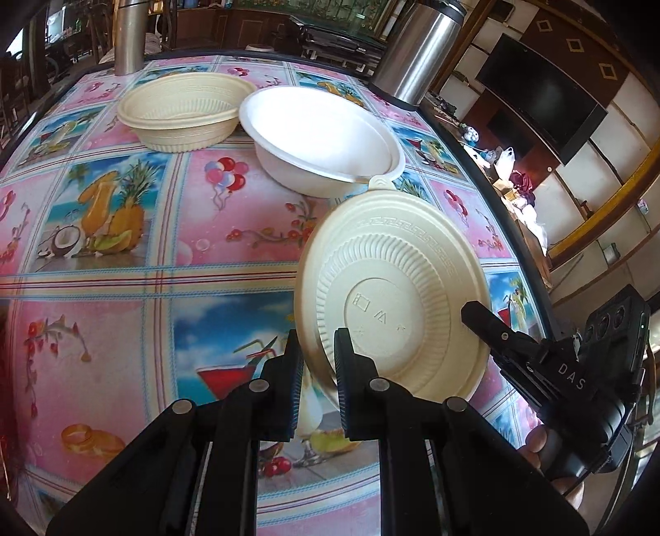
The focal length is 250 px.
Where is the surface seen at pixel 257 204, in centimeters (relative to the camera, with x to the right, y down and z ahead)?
(-4.7, -5.2, 19.2)

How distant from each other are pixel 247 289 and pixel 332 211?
7.3 cm

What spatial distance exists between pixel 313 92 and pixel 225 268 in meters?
0.199

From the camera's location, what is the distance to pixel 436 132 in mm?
437

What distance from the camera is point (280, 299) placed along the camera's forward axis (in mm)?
162

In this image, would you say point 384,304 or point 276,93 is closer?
point 384,304

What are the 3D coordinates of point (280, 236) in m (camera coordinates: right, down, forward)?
(-0.027, -0.024, 0.184)

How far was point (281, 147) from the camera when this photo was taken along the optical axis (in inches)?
9.16

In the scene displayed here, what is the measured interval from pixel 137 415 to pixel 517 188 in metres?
2.315

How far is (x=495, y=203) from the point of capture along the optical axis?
36.0 cm

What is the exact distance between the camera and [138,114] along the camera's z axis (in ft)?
0.568

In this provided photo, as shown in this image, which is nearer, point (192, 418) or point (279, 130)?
point (192, 418)

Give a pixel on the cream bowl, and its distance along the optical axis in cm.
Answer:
(396,289), 18.1 cm

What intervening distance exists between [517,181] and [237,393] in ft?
7.497

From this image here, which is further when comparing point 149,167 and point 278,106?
point 278,106

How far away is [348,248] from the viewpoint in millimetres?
159

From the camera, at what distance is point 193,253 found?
0.515 feet

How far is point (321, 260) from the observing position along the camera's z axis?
12.2 cm
